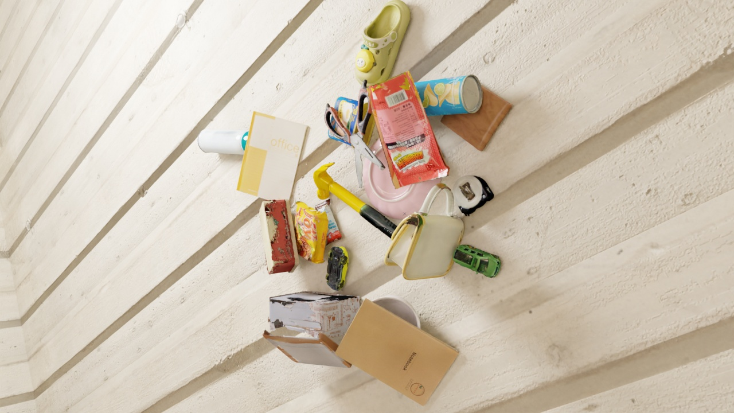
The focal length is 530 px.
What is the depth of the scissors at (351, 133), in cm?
109.2
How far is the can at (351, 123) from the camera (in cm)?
115.2
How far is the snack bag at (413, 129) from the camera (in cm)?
99.2
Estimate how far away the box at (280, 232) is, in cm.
124.7
